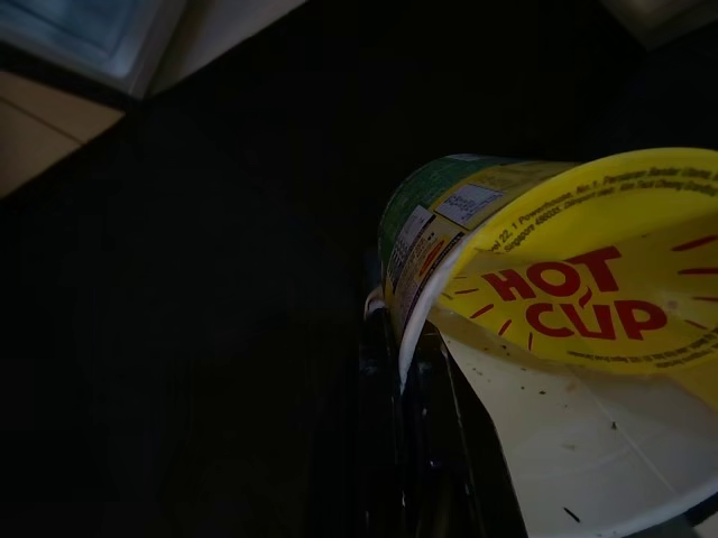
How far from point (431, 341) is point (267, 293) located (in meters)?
0.553

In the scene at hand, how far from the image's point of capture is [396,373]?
0.077 meters

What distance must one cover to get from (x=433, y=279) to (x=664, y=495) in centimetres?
8.9

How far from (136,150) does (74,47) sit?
155 millimetres

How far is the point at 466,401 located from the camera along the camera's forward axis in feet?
0.239

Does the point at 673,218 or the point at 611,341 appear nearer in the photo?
the point at 673,218

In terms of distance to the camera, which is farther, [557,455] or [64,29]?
[64,29]

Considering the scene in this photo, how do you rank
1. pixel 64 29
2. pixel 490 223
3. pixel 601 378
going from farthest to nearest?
pixel 64 29, pixel 601 378, pixel 490 223

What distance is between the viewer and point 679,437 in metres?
0.116

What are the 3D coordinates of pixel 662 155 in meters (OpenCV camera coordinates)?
(0.045, -0.017, 0.067)

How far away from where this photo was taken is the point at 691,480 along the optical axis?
0.356 feet

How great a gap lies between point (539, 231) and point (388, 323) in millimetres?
36

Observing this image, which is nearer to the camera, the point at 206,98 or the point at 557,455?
the point at 557,455

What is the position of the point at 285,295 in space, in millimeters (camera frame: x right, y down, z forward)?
(-104, 36, 619)

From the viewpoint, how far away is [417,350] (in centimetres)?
8.1

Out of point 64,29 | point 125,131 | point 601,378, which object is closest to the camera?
point 601,378

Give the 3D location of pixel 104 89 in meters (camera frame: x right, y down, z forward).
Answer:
(-0.284, -0.200, 0.492)

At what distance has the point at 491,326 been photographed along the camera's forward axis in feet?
0.491

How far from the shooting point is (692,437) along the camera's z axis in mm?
115

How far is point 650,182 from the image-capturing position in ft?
0.238

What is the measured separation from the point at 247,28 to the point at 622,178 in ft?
2.007

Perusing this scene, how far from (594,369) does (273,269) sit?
51.3 cm

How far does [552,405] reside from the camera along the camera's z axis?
143mm
